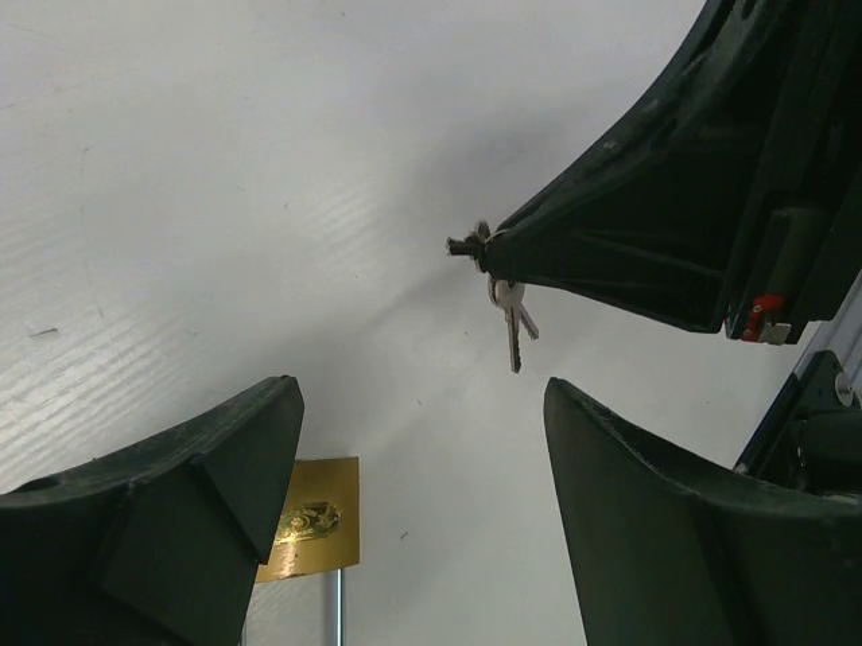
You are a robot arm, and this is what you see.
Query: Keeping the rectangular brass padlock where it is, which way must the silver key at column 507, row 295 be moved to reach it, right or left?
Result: left
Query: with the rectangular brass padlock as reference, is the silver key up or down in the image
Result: up
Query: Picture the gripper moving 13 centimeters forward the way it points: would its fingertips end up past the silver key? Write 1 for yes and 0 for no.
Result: 1
